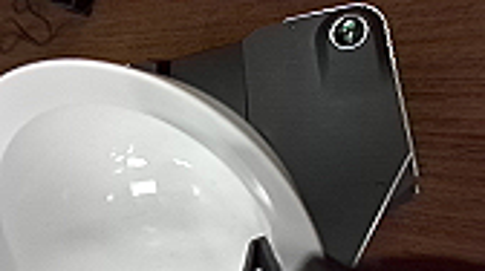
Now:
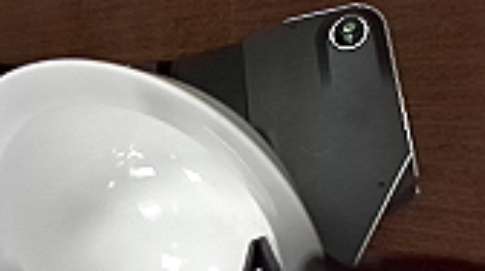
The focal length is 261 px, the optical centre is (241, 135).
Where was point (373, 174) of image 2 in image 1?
[373, 174]
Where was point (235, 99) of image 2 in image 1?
[234, 99]
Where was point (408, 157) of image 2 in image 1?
[408, 156]
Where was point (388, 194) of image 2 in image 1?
[388, 194]
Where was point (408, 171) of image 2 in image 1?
[408, 171]
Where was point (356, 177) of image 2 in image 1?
[356, 177]
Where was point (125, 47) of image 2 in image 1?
[124, 47]
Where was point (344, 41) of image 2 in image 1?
[344, 41]
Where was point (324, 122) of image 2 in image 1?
[324, 122]
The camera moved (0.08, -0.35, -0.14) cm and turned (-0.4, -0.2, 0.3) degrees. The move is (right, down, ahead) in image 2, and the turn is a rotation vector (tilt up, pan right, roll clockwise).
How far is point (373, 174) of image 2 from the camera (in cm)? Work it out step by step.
In image 1: (373, 174)
Lens distortion: small
With the camera's turn undone = (373, 174) rotated by (0.4, 0.2, -0.3) degrees = (374, 172)
Shift in y = 172 - 174 = -2 px, too small to triangulate
Depth by eye ~ 35.8 cm
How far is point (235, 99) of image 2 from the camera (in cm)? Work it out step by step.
In image 1: (234, 99)
Lens distortion: small
With the camera's turn undone = (234, 99) rotated by (0.4, 0.2, -0.3) degrees = (235, 97)
Shift in y = 97 - 99 = -2 px, too small to triangulate
Depth by eye ~ 49.2 cm
